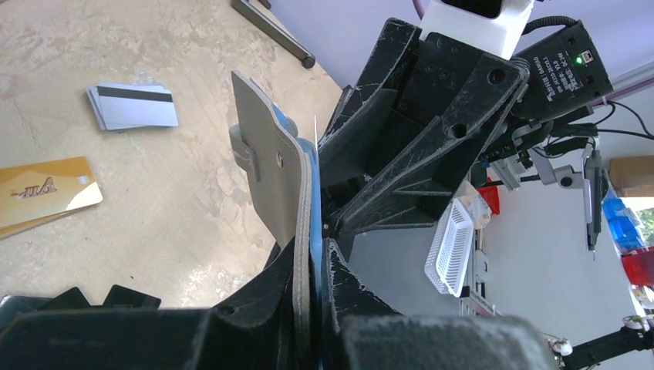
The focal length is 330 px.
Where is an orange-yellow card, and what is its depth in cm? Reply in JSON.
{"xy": [48, 189], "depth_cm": 32.7}
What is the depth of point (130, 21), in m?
0.46
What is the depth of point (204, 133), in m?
0.49
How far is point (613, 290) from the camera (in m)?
2.11
